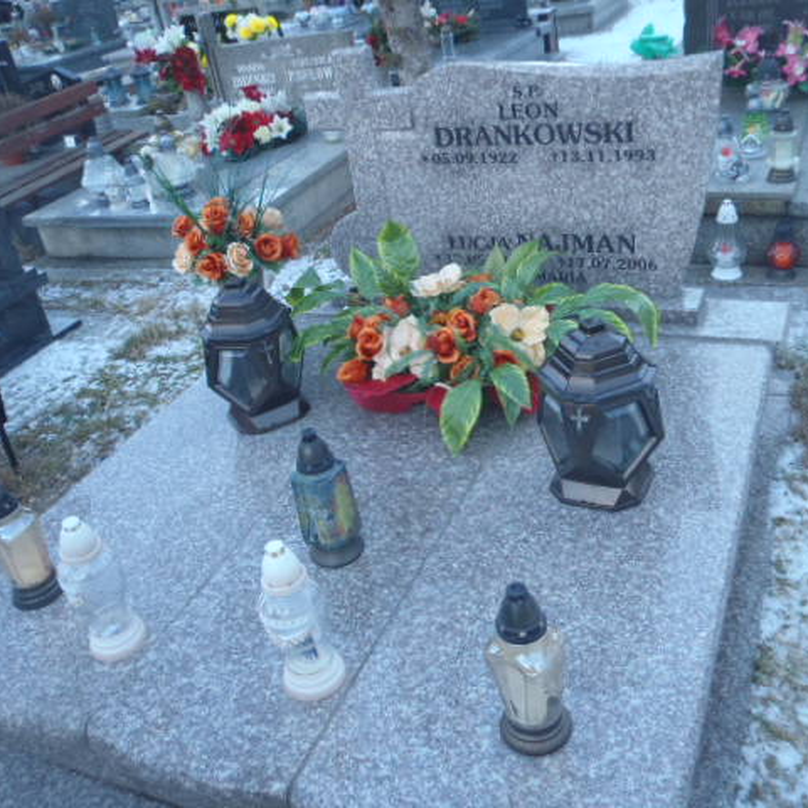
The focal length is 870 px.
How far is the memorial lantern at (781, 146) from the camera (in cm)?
333.0
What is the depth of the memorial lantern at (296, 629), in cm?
135.6
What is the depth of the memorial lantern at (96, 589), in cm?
137.4
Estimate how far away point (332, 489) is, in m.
1.44
